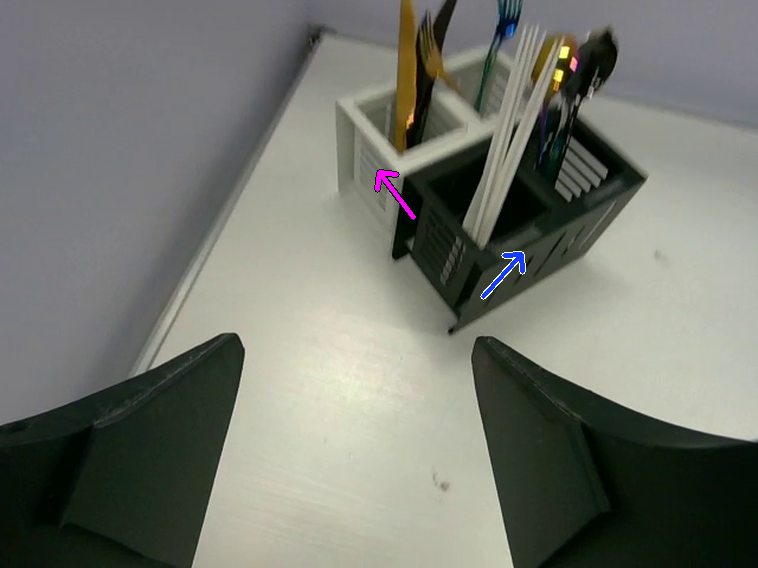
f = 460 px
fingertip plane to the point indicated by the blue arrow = 17.4 centimeters
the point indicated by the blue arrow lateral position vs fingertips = 12.1 centimeters right
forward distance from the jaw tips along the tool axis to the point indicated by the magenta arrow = 26.9 centimeters
